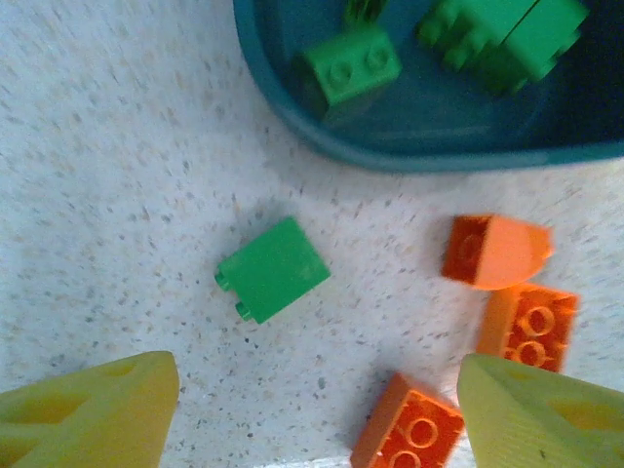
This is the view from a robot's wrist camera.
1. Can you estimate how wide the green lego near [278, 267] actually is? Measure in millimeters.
Just about 37 mm.
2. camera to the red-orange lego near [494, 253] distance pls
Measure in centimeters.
It's roughly 15.6 cm from the lens.
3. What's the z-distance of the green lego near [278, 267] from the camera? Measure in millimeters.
I'd estimate 158 mm.
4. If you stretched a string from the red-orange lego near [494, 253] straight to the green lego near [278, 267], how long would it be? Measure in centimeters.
Close to 9.0 cm.
